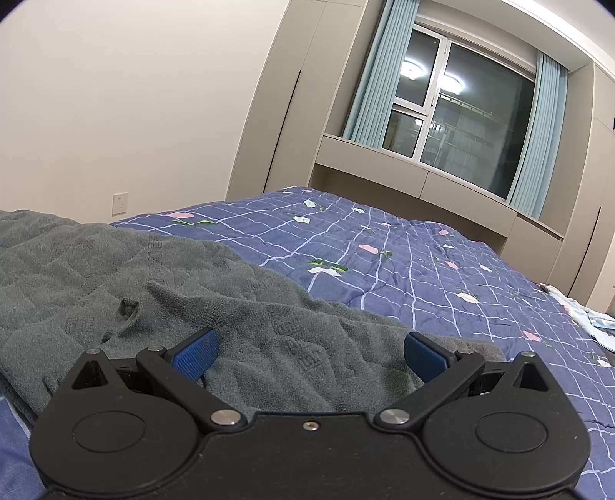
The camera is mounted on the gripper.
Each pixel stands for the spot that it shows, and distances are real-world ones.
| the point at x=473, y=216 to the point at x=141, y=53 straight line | 190.6 cm |
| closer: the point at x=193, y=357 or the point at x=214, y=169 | The point at x=193, y=357 |
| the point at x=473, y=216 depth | 153.9 cm |
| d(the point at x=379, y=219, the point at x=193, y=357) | 94.6 cm |
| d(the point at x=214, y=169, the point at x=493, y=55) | 249.3 cm |
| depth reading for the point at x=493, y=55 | 159.6 cm |
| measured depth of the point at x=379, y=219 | 98.7 cm |
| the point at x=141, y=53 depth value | 72.7 cm |
